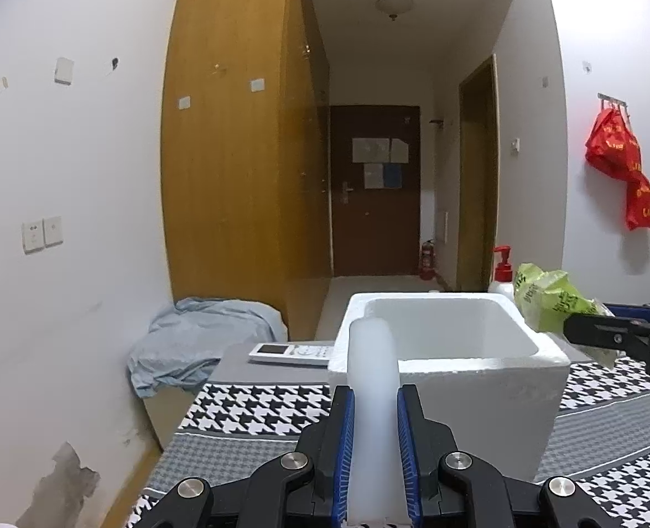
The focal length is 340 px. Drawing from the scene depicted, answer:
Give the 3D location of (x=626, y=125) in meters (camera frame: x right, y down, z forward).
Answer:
(1.431, -0.769, 1.088)

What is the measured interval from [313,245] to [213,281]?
3.543 feet

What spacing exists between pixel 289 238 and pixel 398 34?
98.00 inches

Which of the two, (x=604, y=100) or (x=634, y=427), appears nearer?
(x=634, y=427)

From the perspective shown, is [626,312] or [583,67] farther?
[583,67]

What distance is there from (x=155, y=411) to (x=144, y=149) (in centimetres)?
109.0

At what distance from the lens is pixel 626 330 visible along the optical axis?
0.123 metres

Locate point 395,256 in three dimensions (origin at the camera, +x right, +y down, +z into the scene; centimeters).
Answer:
(83.9, -9.8, 403.9)

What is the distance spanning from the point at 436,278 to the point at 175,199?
308.3 cm

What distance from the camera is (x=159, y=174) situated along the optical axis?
1451 millimetres

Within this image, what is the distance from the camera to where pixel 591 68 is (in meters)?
1.059

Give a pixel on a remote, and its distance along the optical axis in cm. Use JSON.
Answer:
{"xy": [292, 353], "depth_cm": 56.2}

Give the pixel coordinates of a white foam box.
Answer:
(450,360)

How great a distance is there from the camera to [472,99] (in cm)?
249.7

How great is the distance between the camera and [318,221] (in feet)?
9.664

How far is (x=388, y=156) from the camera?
149.71 inches

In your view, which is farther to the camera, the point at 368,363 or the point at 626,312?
the point at 626,312

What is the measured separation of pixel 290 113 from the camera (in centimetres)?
162.5

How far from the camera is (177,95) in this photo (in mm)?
1386
